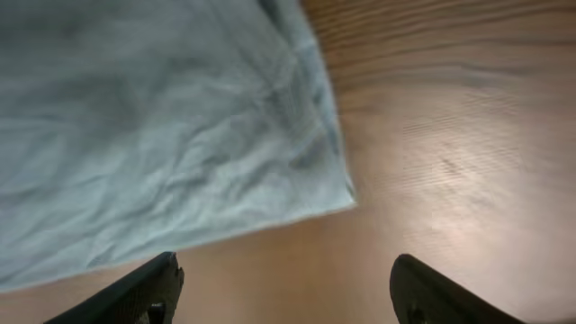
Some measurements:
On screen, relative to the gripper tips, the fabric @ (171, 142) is higher.
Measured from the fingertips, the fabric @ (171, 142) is 0.074 metres away.
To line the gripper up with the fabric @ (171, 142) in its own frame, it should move 0.050 metres to the left and 0.025 metres up.
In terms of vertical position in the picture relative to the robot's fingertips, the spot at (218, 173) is further up.
